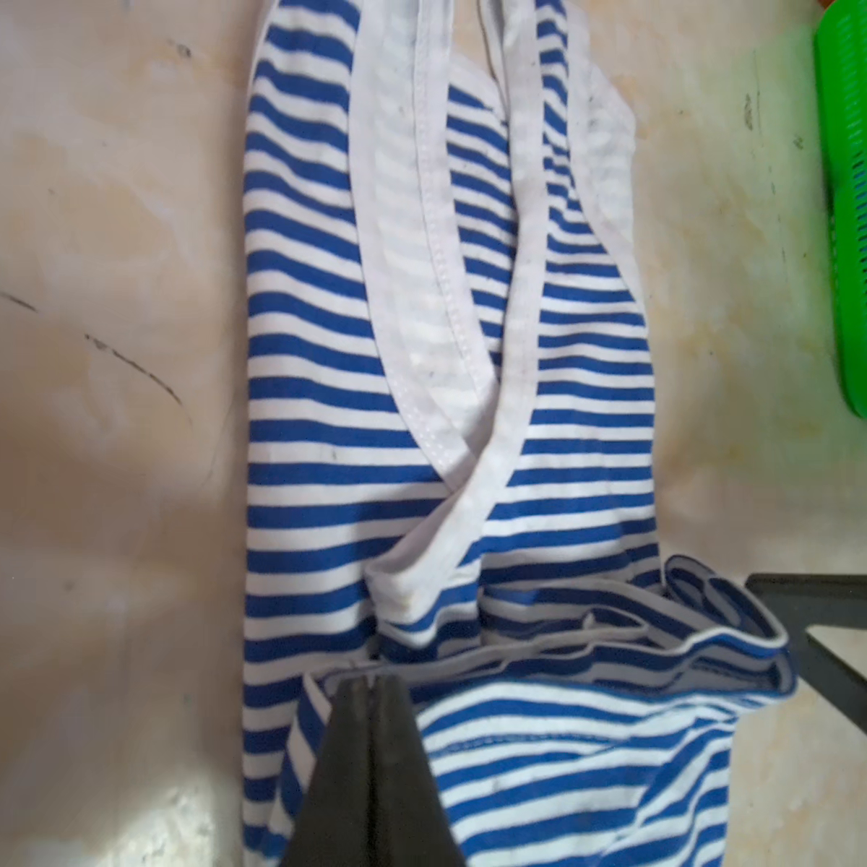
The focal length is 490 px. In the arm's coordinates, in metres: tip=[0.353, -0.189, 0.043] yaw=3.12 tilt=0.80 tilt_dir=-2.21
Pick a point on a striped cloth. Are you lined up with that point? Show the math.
Striped cloth: pixel (454, 552)
Spot straight below the gripper: (311, 676)
Error right in the image ≈ 0.037 m
Error up in the image ≈ 0.026 m
Image right, in the arm's axes = (cos(yaw), sin(yaw)) = (cos(3.12), sin(3.12)) = (-1.000, 0.022)
Image up, in the arm's axes = (-sin(yaw), cos(yaw)) = (-0.022, -1.000)
Move = error right × image right + error up × image up = 0.037 × (-1.000, 0.022) + 0.026 × (-0.022, -1.000) = (-0.038, -0.025) m
New position = tip + move = (0.353, -0.189) + (-0.038, -0.025) = (0.315, -0.214) m
Length of the move = √((-0.038)² + (-0.025)²) = 0.045 m
Lined up (within 0.02 m)? 0.045 ≥ 0.02, so no
